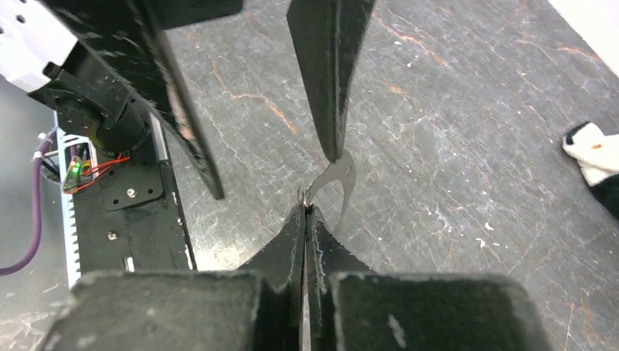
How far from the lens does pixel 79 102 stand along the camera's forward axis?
0.993 ft

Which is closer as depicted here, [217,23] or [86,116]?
[86,116]

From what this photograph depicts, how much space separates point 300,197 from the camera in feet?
1.345

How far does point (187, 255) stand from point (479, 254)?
34.6 cm

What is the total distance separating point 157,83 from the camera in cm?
10.3

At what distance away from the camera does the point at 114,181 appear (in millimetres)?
393

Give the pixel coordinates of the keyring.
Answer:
[340, 175]

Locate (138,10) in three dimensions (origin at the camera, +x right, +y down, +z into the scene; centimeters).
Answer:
(-4.6, -4.4, 8.7)

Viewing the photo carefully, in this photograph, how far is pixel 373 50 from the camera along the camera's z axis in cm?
51.8

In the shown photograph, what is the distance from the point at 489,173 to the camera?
440 mm

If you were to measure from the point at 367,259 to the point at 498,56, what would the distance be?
0.406 m

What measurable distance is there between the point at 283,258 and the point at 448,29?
587 millimetres

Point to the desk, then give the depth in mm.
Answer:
(461, 145), 456 mm

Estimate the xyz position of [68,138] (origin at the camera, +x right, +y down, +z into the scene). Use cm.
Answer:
(-31.4, -4.8, 42.3)

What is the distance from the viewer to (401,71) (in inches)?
19.86

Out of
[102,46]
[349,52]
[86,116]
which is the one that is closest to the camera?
[102,46]

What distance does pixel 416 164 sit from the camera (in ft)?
1.443

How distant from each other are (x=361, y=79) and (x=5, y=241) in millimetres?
490

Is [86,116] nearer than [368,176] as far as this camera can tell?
Yes
